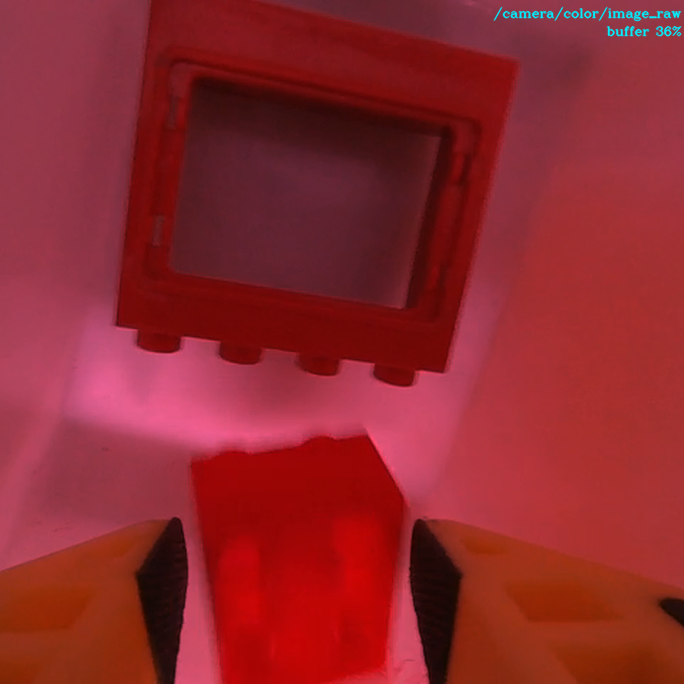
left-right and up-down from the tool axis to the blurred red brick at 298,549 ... 0.0 centimetres left, then 0.1 centimetres down.
